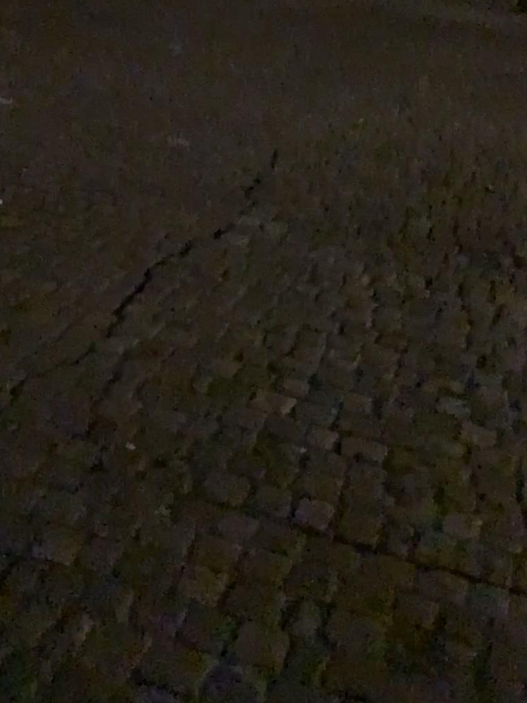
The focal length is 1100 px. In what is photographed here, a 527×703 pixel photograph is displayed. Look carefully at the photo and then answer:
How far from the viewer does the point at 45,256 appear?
10.6 feet

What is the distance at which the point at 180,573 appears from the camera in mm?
1970

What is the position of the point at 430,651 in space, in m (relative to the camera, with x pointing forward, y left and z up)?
(1.88, -0.28, -0.49)

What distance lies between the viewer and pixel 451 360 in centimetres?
296

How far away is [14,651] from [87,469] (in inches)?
21.0

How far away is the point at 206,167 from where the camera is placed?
170 inches

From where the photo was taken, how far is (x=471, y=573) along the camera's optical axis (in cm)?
210

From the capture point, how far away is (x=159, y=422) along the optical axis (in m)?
2.43

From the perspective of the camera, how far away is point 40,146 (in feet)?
13.9

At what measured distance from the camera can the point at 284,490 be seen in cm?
227

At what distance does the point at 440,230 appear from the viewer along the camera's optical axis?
399 cm

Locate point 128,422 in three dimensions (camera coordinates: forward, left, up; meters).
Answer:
(2.42, 0.29, -0.15)

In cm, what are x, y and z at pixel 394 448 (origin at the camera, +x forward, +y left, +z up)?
(248, -29, -21)
